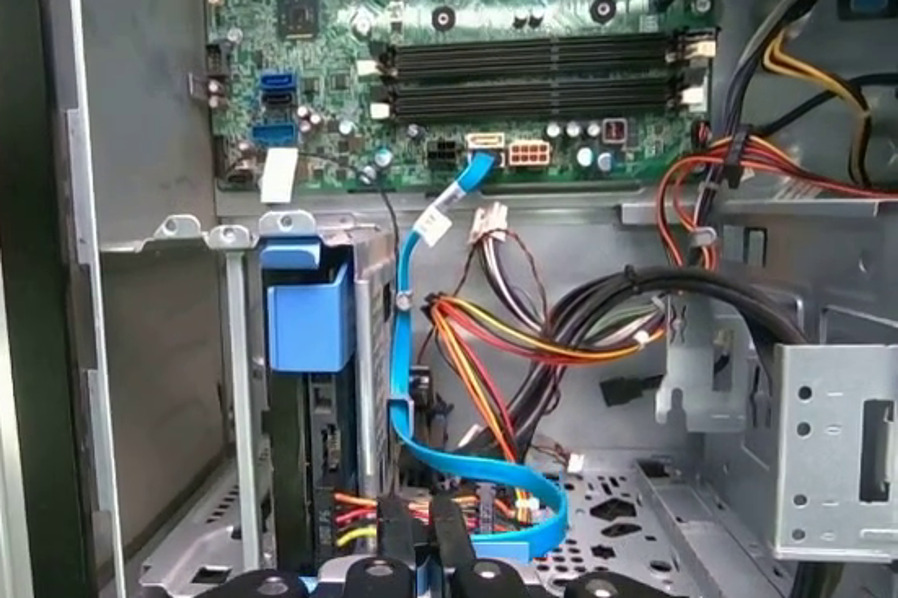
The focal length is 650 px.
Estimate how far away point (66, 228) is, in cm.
18.7
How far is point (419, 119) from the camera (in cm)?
31.6
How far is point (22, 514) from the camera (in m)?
0.399
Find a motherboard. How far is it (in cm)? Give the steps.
Position in the image: (403, 26)
Endpoints: (209, 35), (714, 35)
Span in the image = 714 - 209 = 505 px
Actual span ≈ 24.2 cm
Depth = focal length × actual span / span in the image = 650 × 24.2 / 505 = 31.1 cm
